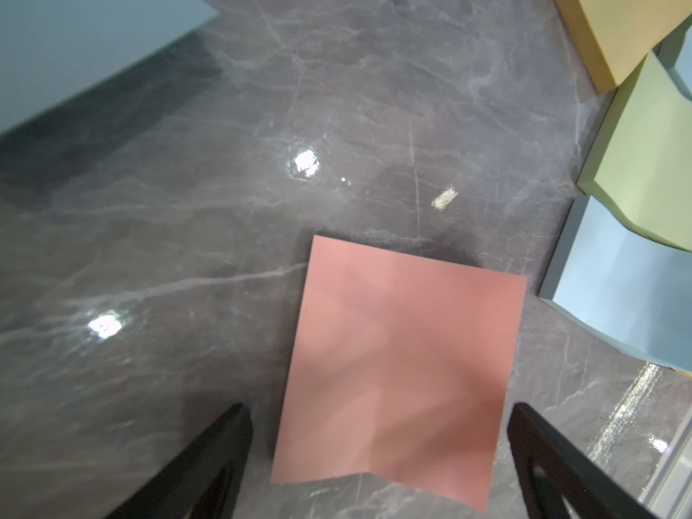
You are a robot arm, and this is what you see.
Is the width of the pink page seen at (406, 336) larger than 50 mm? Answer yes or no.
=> Yes
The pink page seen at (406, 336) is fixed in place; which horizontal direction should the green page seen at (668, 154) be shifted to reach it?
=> Left
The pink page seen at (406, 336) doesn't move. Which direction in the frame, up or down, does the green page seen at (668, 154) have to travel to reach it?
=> Down
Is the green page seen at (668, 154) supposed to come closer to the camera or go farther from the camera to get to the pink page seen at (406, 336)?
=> Closer
